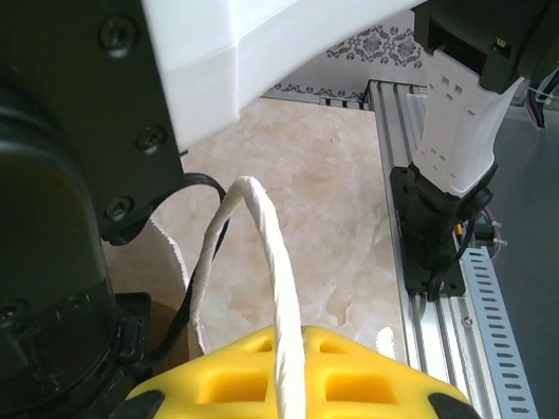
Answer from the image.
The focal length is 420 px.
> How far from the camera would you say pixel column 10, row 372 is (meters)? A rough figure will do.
0.11 m
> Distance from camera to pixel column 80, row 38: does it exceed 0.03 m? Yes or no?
Yes
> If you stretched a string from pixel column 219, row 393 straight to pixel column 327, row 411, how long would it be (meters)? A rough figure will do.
0.02 m
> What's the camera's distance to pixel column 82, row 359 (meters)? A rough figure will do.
0.13 m
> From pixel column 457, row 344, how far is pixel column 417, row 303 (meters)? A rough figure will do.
0.06 m
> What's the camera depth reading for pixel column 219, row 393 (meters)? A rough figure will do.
0.07 m
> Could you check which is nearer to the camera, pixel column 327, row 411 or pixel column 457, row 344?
Pixel column 327, row 411
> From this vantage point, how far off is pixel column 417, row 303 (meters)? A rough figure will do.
0.48 m
